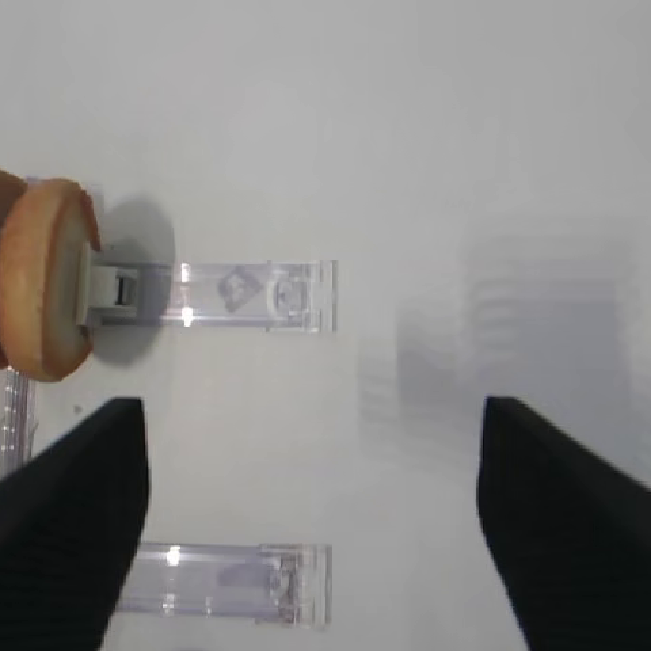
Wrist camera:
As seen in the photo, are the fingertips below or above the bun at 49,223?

The fingertips appear below the bun at 49,223 in the photo.

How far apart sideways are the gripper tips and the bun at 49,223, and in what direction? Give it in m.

Probably 0.109 meters left.

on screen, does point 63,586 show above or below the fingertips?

In the picture, point 63,586 is below the fingertips.

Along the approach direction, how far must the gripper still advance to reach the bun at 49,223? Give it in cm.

The bun at 49,223 is 16.5 centimeters ahead.

